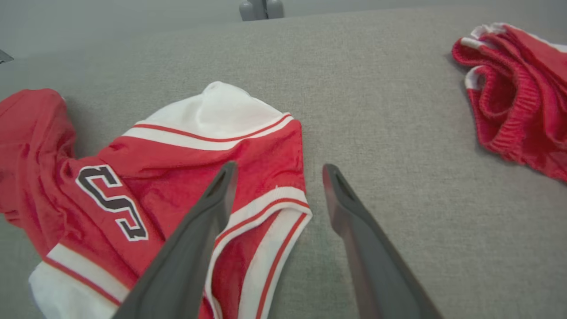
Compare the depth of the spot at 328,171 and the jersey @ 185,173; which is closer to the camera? the spot at 328,171
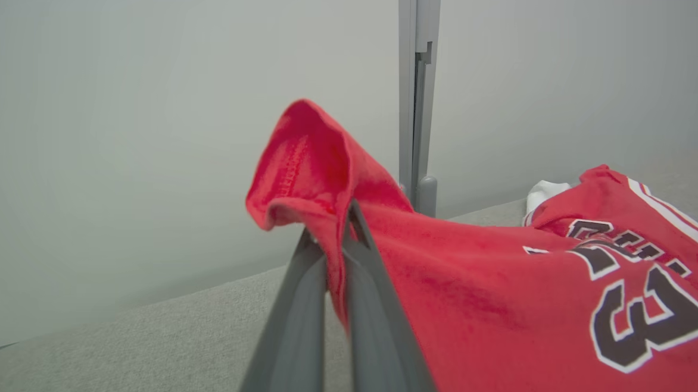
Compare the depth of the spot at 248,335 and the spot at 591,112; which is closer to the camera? the spot at 248,335
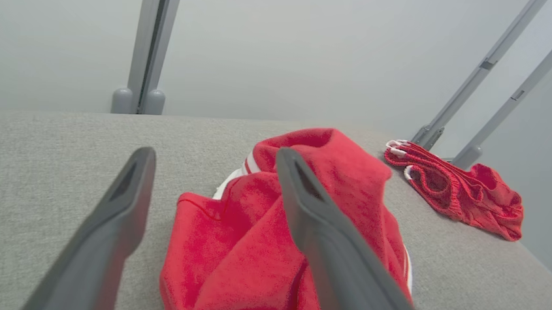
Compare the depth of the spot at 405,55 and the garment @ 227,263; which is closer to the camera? the garment @ 227,263
